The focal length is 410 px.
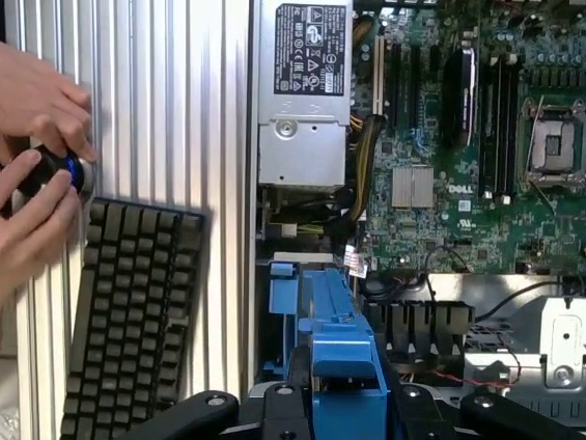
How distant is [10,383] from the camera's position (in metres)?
0.593

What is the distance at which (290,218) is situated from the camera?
38.8cm

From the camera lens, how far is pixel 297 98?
0.975 ft

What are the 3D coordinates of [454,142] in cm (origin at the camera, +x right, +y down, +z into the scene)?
(15.4, -7.3, 38.4)

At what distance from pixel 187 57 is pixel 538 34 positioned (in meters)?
0.387

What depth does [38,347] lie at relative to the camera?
480mm

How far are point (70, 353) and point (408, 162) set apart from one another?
446 mm

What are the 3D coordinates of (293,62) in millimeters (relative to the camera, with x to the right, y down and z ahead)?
(0, -113, 297)

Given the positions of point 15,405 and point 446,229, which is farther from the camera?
point 15,405

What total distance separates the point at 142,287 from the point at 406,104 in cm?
34.8

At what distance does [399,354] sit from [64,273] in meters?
0.385

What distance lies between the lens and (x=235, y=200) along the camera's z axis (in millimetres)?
470

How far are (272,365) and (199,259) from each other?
0.166 meters

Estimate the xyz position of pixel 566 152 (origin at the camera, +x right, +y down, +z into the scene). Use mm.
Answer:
(301, -75, 437)

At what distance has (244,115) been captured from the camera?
1.519 ft

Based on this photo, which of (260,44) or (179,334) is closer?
(260,44)

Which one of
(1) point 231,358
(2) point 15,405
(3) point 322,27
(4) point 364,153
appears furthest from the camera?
(2) point 15,405

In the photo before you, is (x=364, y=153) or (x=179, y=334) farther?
(x=179, y=334)

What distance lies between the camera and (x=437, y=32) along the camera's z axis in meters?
0.441

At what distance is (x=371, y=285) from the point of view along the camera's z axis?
0.453m

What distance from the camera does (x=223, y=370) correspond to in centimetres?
47.1

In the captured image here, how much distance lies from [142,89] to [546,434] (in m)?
0.487

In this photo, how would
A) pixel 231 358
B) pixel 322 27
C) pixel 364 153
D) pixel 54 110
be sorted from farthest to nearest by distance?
pixel 231 358 > pixel 54 110 > pixel 364 153 > pixel 322 27
